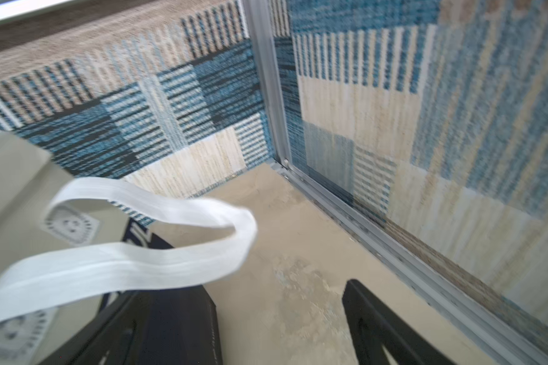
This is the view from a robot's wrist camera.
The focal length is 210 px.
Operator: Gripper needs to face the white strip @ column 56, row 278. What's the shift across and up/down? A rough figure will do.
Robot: left: 8 cm, then up: 2 cm
